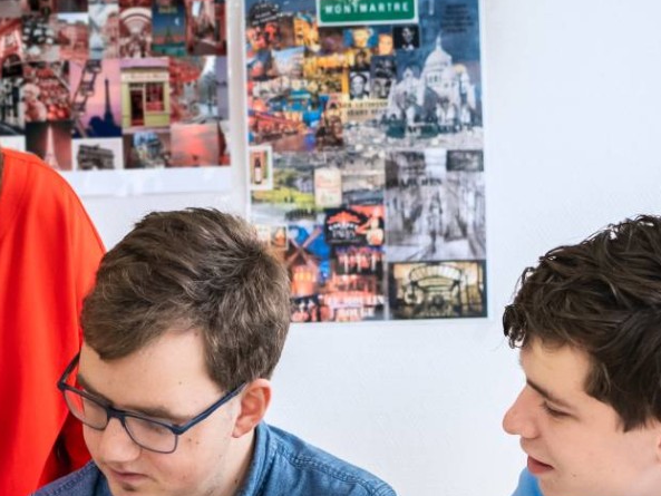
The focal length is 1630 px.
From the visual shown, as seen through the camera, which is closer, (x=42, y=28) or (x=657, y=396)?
(x=657, y=396)

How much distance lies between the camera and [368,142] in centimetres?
257

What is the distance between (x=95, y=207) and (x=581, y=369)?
4.11ft

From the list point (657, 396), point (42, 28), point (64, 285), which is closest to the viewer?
point (657, 396)

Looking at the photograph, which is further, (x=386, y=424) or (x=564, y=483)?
(x=386, y=424)

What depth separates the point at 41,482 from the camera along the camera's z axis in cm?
173

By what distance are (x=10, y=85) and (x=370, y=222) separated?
1.96ft

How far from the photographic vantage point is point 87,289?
170cm

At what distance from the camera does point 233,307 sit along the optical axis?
1.50 meters

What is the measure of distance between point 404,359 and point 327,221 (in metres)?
0.25

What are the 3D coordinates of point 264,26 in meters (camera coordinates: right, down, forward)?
(-0.10, -0.34, 2.54)

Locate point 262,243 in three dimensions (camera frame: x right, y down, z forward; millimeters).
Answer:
(-66, -4, 1591)

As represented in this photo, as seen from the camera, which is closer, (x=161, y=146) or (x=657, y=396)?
(x=657, y=396)

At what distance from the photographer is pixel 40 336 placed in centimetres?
168

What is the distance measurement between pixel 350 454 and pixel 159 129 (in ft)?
1.93

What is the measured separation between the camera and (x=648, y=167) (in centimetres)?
261

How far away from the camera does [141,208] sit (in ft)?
8.27

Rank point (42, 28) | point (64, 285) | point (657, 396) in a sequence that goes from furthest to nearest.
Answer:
point (42, 28) → point (64, 285) → point (657, 396)

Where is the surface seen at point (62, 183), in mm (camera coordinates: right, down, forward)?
(-287, -70, 1741)

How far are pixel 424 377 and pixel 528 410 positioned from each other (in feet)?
3.73

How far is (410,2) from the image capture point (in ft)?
8.40

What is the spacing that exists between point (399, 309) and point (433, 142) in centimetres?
26

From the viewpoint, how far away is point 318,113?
2555mm
